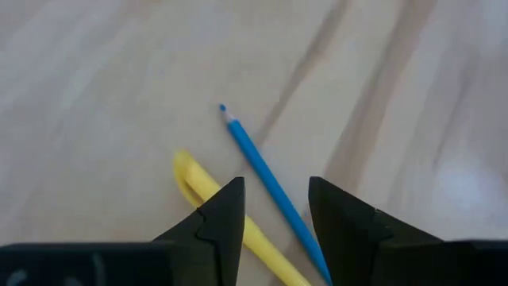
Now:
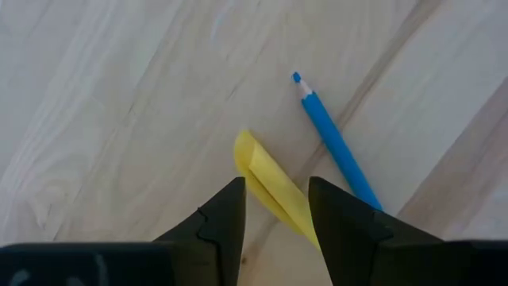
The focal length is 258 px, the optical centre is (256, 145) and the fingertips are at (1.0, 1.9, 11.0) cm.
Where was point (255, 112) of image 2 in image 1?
[188, 135]
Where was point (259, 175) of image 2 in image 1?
[196, 187]
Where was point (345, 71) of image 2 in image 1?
[257, 104]
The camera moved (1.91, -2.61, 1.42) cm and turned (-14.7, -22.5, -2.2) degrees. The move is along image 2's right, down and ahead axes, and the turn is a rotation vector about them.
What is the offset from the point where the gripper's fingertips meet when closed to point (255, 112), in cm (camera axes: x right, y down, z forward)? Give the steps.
Same point in image 1: (188, 135)
Lens distortion: small
Without the rotation = (188, 135) rotated by (14.7, 22.5, 2.2) degrees = (293, 66)
Parallax in y = 66 - 112 = -46 px
Pixels from centre = 66 - 145 = -79 px
Depth = (focal length * move down - pixels from centre * move ahead) / parallax = (258 * (-2.61) - (-79) * 1.42) / (-46) = (-673.38 - (-112.18)) / (-46) = -561.2 / (-46) = 12.2 cm
Right of the camera = (x - centre x) * depth / focal length = (255 - 256) * 12.2 / 258 = 0.0 cm
Down from the camera = (y - centre y) * depth / focal length = (112 - 145) * 12.2 / 258 = -1.6 cm
From the fingertips = (right, down, depth) - fingertips = (0.0, -1.6, 12.2) - (1.0, 1.9, 11.0) = (-1.0, -3.5, 1.2) cm
Would closing now pinch that exact spot? no
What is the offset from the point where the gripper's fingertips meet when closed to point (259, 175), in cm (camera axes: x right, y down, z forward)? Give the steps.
Same point in image 1: (196, 187)
Lens distortion: small
Without the rotation = (196, 187) rotated by (14.7, 22.5, 2.2) degrees = (299, 119)
Parallax in y = 119 - 175 = -56 px
Pixels from centre = 119 - 145 = -26 px
Depth = (focal length * move down - pixels from centre * move ahead) / parallax = (258 * (-2.61) - (-26) * 1.42) / (-56) = (-673.38 - (-36.92)) / (-56) = -636.46 / (-56) = 11.4 cm
Right of the camera = (x - centre x) * depth / focal length = (259 - 256) * 11.4 / 258 = 0.1 cm
Down from the camera = (y - centre y) * depth / focal length = (175 - 145) * 11.4 / 258 = 1.3 cm
From the fingertips = (right, down, depth) - fingertips = (0.1, 1.3, 11.4) - (1.0, 1.9, 11.0) = (-0.9, -0.6, 0.4) cm
Would closing now pinch that exact spot? maybe
